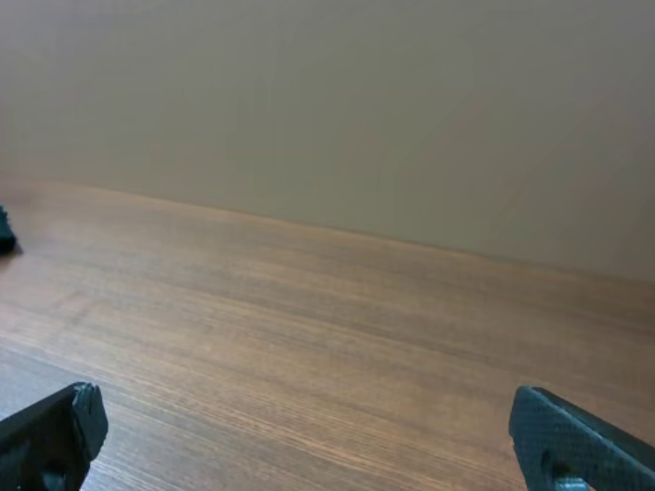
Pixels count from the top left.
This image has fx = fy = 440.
Q1. In this picture, how far from the camera is point (x=298, y=222)?
A: 1187 millimeters
B: 673 millimeters
A1. B

Q2. Q: distance between point (x=109, y=310) and point (x=298, y=222)?
A: 310 millimeters
B: 171 millimeters
C: 94 millimeters
D: 52 millimeters
A2. A

Q3. Work out how far point (x=48, y=319) is from the camera's viewpoint.
A: 417 millimeters
B: 757 millimeters
A3. A

Q4. Estimate how far from the lens point (x=313, y=456) is.
A: 188 millimeters
B: 302 millimeters
A4. B

Q5. Distance of point (x=426, y=317) relative to point (x=48, y=319)?
A: 665 millimeters
B: 377 millimeters
A5. B

Q6. What's the camera's distance to point (x=588, y=108)?
A: 127 millimeters
B: 252 millimeters
C: 502 millimeters
A6. C

